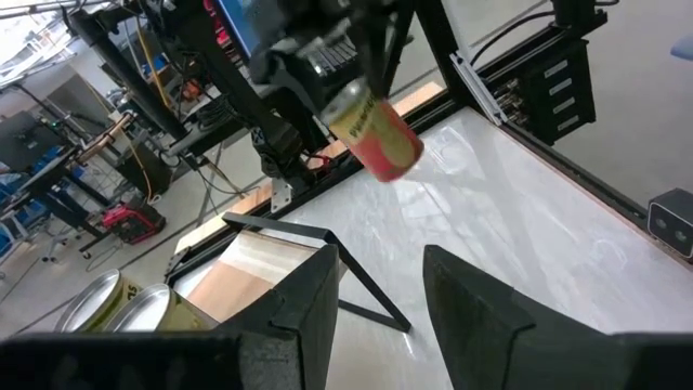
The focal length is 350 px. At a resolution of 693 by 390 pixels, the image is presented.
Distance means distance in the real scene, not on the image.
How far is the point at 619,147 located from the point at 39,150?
182.92 inches

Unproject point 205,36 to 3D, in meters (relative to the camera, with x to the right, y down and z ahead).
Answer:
(-0.224, -0.251, 0.541)

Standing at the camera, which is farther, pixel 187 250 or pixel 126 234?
pixel 126 234

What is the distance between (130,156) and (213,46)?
4.231 metres

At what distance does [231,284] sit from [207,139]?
76.2 cm

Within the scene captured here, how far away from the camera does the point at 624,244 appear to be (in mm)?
346

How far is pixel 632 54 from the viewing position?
5.717 feet

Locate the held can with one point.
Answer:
[376, 133]

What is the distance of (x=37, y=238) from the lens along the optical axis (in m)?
4.832

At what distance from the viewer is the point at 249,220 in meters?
0.399

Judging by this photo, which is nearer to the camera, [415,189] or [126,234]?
[415,189]

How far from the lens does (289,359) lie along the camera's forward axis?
0.175ft

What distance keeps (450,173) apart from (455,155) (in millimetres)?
44

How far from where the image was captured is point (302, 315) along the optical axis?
63mm

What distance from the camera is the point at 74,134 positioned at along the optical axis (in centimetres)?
402.7

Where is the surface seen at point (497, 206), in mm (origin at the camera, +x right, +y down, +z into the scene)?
(196, 11, 463)

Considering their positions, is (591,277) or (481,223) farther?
(481,223)

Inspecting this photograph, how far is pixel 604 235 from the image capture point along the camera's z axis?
0.362 metres
